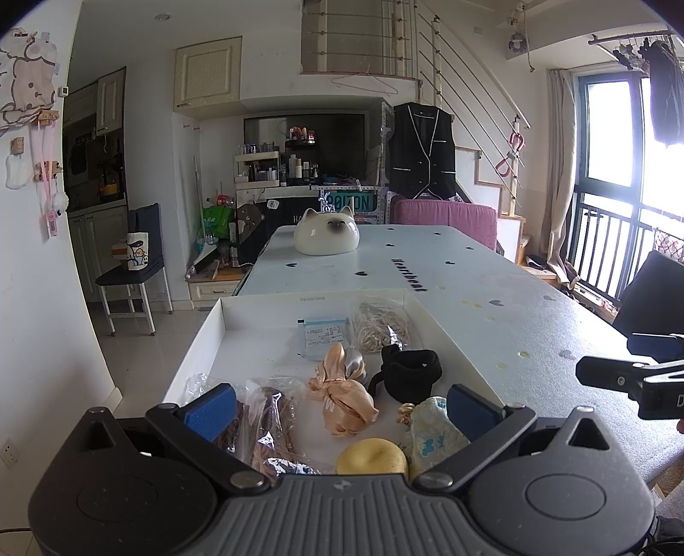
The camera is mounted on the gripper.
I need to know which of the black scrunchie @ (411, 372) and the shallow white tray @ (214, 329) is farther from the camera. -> the shallow white tray
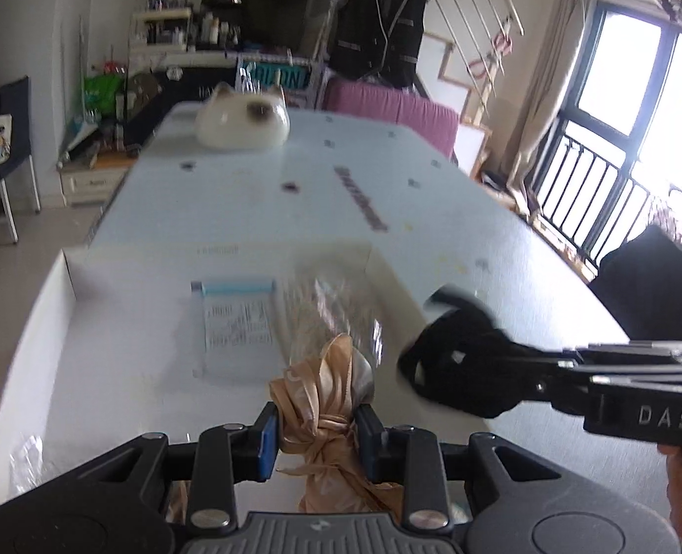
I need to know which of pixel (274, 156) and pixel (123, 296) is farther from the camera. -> pixel (274, 156)
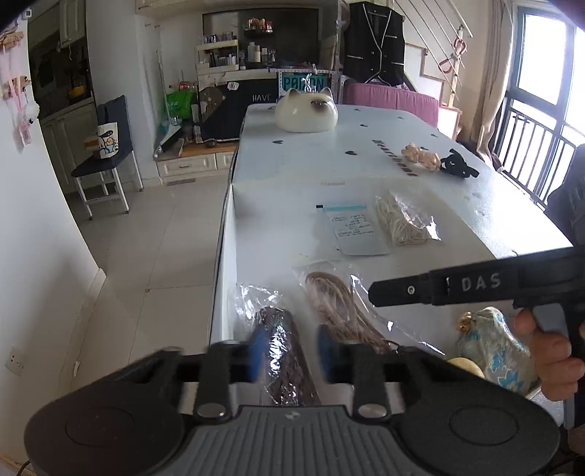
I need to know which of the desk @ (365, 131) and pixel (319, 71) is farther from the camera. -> pixel (319, 71)
